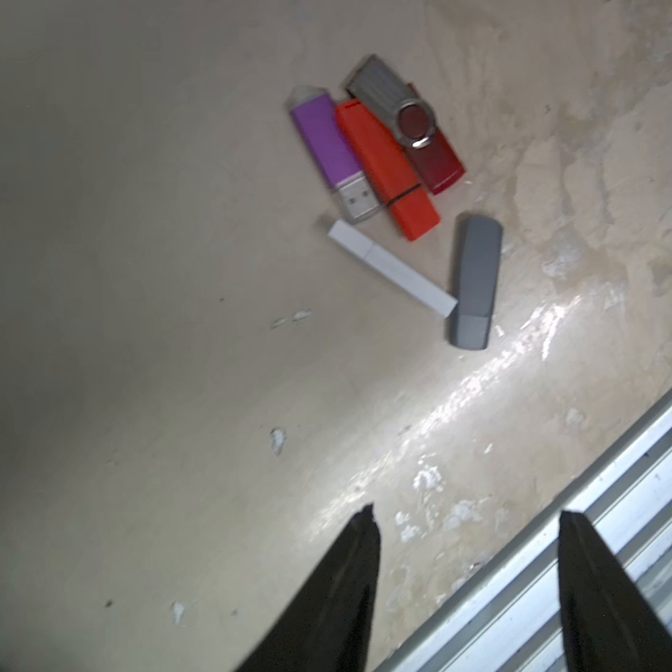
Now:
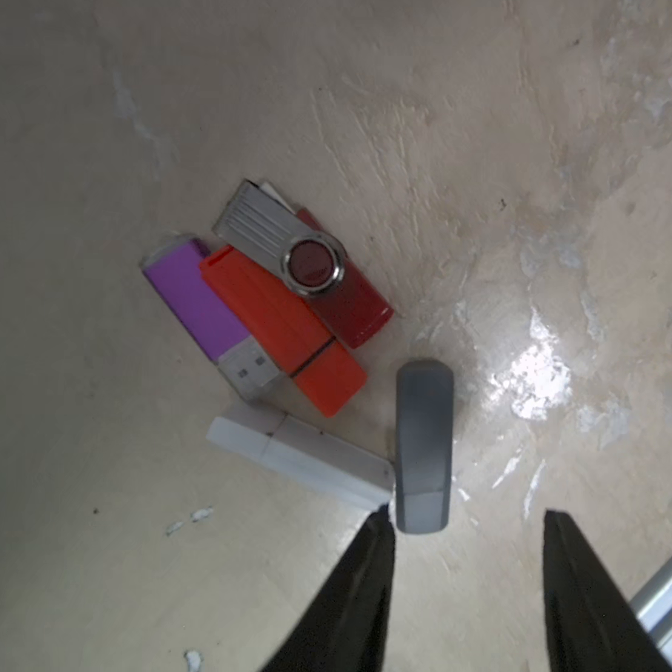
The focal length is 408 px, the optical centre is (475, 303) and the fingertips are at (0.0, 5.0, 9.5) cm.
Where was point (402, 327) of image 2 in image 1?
[467, 189]
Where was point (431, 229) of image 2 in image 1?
[495, 119]
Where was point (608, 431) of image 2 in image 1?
[610, 297]
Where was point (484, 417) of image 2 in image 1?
[520, 270]
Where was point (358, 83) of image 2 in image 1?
[454, 3]
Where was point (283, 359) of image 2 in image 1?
[383, 192]
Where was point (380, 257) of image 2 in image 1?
[457, 134]
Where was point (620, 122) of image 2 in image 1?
[635, 62]
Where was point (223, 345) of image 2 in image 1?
[342, 174]
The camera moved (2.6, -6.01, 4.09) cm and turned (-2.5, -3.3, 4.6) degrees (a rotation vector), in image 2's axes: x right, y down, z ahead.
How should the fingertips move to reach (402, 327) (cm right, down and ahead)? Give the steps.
In image 1: (467, 189)
Lens distortion: small
With the camera's turn undone = (467, 189) rotated by (2.5, 3.3, -4.6) degrees = (481, 170)
Parallax in y = 170 - 327 = -157 px
Pixels from centre = 170 - 303 = -133 px
Depth = (focal length * move down - pixels from centre * move ahead) / parallax = (408 * (-6.01) - (-133) * 4.09) / (-157) = (-2452.08 - (-543.97)) / (-157) = -1908.11 / (-157) = 12.2 cm
Right of the camera = (x - centre x) * depth / focal length = (402 - 475) * 12.2 / 408 = -2.2 cm
Down from the camera = (y - centre y) * depth / focal length = (327 - 303) * 12.2 / 408 = 0.7 cm
Offset = (right, down, depth) - fingertips = (-2.2, 0.7, 12.2) - (0.0, 5.0, 9.5) = (-2.2, -4.3, 2.7) cm
Would closing now pinch that exact spot? no
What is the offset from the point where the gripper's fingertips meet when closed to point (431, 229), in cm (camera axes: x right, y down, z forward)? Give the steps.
In image 1: (495, 119)
Lens distortion: small, but non-square pixels can throw off triangulation
Depth by eye ≈ 12.8 cm
Right of the camera = (x - centre x) * depth / focal length = (431 - 475) * 12.8 / 408 = -1.4 cm
Down from the camera = (y - centre y) * depth / focal length = (229 - 303) * 12.8 / 408 = -2.3 cm
Offset = (right, down, depth) - fingertips = (-1.4, -2.3, 12.8) - (0.0, 5.0, 9.5) = (-1.4, -7.3, 3.3) cm
Would closing now pinch that exact spot? no
